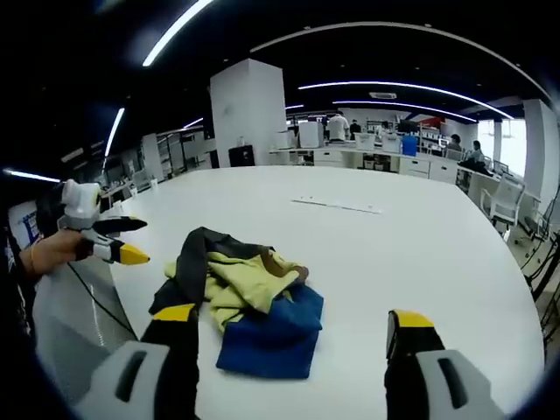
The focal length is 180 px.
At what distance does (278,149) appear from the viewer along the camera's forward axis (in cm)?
265.4

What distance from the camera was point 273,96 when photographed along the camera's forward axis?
2.807 meters

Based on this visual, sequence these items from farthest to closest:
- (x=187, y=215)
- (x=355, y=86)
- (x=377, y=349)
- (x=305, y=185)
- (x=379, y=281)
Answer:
(x=355, y=86) → (x=305, y=185) → (x=187, y=215) → (x=379, y=281) → (x=377, y=349)

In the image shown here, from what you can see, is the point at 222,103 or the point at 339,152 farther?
the point at 222,103

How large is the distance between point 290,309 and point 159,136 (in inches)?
268.17

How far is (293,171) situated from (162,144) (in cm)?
606.3

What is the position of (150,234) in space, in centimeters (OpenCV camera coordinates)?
(-46.7, 3.1, 49.5)

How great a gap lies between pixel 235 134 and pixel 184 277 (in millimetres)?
3120

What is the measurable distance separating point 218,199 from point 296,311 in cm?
64.6

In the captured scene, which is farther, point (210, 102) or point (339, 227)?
point (210, 102)

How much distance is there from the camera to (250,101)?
242.6 cm

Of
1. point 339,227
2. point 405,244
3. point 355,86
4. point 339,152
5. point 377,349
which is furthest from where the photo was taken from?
point 355,86

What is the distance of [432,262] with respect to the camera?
27.5 centimetres

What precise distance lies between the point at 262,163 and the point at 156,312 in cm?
297.8

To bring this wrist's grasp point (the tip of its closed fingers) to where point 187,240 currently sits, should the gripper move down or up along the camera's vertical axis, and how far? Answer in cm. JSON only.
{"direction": "up", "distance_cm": 2.7}

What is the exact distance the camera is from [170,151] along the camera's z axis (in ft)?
16.304

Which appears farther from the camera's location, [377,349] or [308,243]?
[308,243]

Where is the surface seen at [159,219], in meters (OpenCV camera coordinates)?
(-0.517, -0.023, 0.604)

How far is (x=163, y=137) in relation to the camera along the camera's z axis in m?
4.618

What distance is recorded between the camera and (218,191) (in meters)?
0.847

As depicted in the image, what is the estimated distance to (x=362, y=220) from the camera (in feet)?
1.504

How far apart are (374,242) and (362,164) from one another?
4741 mm

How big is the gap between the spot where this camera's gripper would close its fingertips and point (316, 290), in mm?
149

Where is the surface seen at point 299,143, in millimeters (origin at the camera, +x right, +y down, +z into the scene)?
(152, -1182, 2509)

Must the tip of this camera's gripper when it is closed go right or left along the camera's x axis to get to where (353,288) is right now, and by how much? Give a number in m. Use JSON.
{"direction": "right", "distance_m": 0.087}

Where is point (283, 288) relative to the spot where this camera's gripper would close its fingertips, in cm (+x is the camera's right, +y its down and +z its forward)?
(-1.9, 2.0, 8.1)

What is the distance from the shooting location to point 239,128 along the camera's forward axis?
272.4 cm
